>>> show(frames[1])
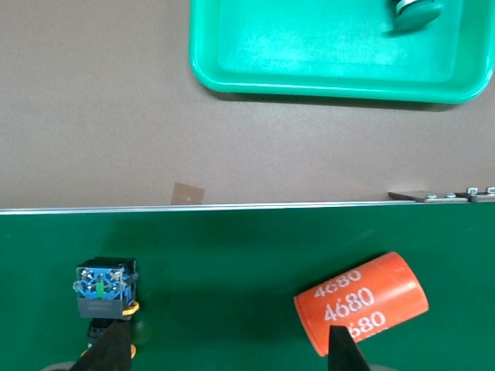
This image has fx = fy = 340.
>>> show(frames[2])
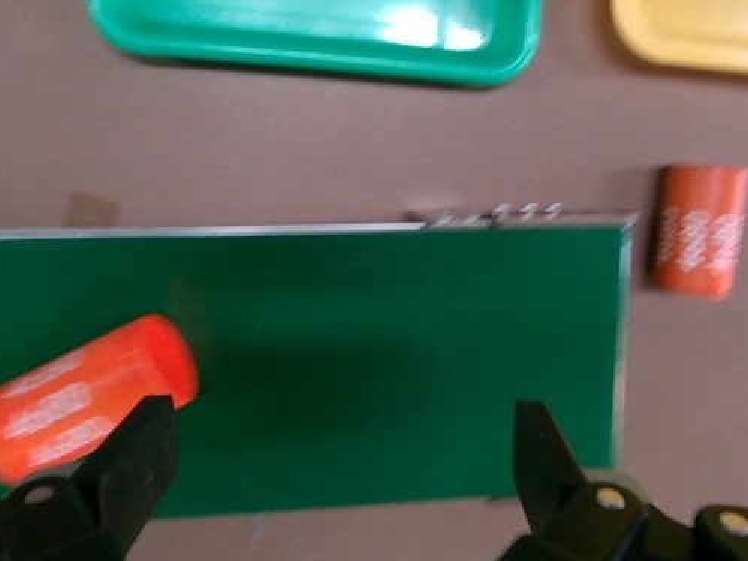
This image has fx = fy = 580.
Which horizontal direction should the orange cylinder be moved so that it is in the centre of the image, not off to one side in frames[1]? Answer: Left.
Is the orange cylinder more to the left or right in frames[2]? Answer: Right.
